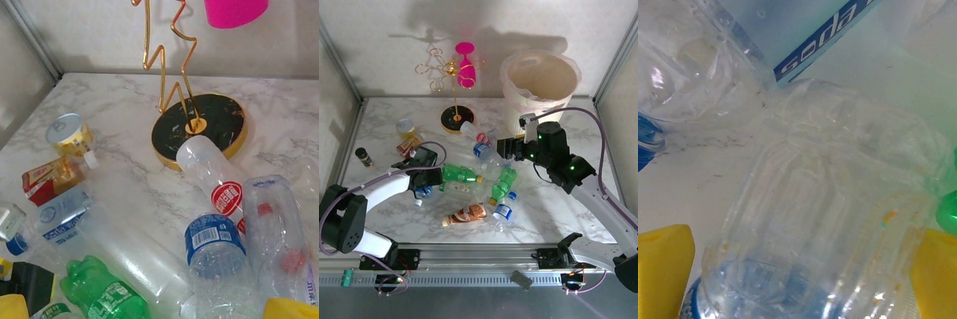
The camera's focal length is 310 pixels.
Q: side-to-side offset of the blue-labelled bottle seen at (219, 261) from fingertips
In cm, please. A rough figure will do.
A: 8 centimeters right
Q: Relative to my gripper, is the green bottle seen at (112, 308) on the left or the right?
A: left
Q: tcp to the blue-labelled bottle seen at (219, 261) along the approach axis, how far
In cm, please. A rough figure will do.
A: around 19 centimeters
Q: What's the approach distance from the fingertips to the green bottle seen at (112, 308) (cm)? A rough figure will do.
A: around 18 centimeters
